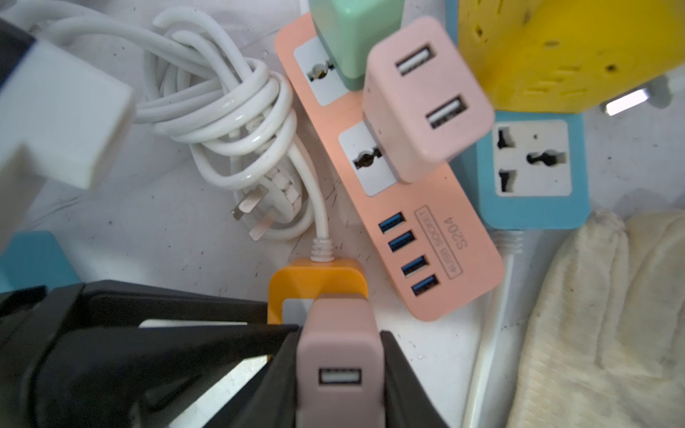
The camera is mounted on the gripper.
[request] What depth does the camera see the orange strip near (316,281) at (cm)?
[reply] 11.6 centimetres.
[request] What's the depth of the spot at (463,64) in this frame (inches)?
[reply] 2.9 inches.
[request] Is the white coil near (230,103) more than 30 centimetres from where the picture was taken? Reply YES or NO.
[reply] NO.
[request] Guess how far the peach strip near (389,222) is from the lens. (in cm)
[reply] 12.0 centimetres.
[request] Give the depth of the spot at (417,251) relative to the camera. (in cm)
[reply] 11.5 centimetres.
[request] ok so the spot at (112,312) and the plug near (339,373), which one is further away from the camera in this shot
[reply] The spot at (112,312).
